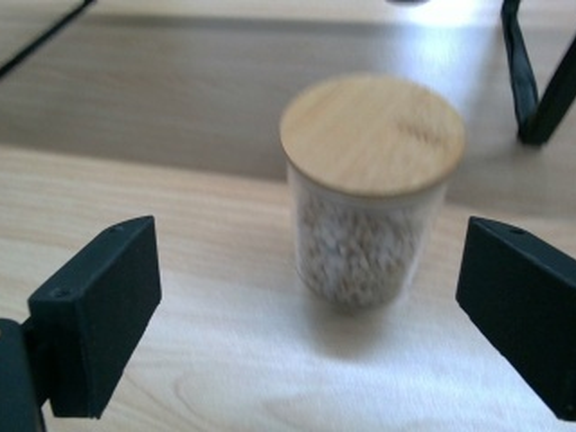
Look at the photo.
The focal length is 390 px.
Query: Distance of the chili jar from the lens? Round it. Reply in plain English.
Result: I don't see the chili jar anywhere in the frame.
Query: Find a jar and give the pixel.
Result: x=366, y=193
